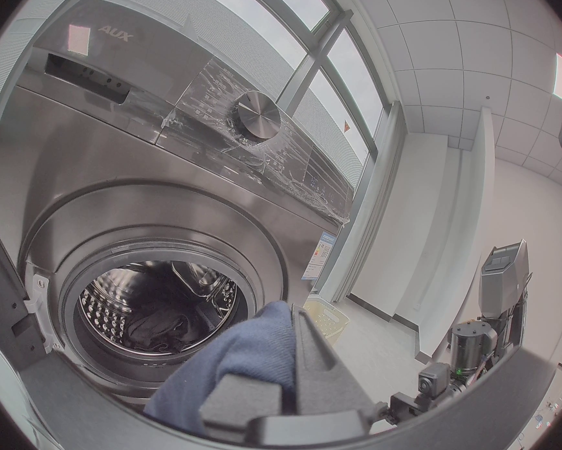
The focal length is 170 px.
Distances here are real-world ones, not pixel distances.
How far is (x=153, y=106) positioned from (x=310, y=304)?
1.046 metres

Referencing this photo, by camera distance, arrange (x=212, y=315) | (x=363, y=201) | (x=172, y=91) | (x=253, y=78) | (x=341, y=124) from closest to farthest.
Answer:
(x=172, y=91)
(x=212, y=315)
(x=253, y=78)
(x=341, y=124)
(x=363, y=201)

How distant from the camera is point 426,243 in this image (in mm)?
1911

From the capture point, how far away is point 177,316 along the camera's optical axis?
1.107ft

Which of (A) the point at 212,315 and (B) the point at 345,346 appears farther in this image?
(B) the point at 345,346

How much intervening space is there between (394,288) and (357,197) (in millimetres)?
1353

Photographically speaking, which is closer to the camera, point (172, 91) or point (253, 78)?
point (172, 91)

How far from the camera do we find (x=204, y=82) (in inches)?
4.99

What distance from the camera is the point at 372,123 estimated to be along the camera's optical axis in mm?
1823

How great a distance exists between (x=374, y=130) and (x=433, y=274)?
7.129ft

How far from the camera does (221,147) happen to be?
16.1 centimetres

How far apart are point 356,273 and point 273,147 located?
7.517ft

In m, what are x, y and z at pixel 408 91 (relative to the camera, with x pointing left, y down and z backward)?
(-1.650, -1.721, -1.448)

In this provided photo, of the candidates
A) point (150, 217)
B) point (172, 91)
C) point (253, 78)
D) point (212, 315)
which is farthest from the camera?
point (253, 78)

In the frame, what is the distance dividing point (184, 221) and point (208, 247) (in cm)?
4.6

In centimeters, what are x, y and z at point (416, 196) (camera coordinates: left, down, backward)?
(-194.9, -40.2, -197.3)

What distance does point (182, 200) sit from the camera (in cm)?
16.5

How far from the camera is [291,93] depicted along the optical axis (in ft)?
2.930

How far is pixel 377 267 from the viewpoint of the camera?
2154mm

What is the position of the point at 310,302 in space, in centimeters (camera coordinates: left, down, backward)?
(-17.2, 45.8, -93.1)

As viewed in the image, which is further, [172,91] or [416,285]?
[416,285]

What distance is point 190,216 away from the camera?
17.8 centimetres

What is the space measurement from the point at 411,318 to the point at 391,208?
5.472 ft
